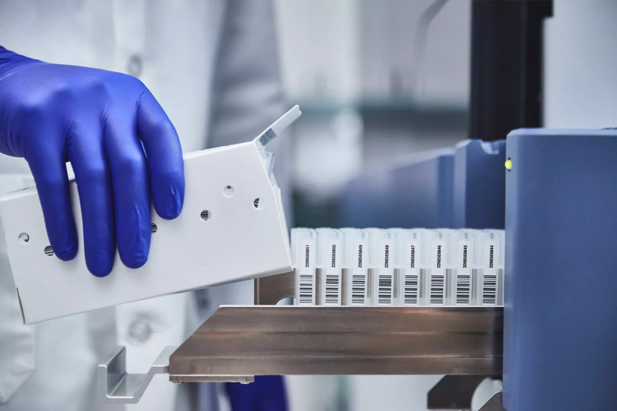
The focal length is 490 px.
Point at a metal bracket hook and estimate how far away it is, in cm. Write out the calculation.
Pixel: (125, 381)
Opposite edges: (97, 389), (176, 347)
Size in the image = √((176 − 97)² + (389 − 347)²) = 89 px
Real size ≈ 5.2 cm
Distance from the camera = focal length × real size ÷ size in the image = 490 × 5.2 ÷ 89 = 28.6 cm
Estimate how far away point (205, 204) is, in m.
0.252
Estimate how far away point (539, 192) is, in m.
0.254
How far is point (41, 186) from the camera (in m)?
0.255
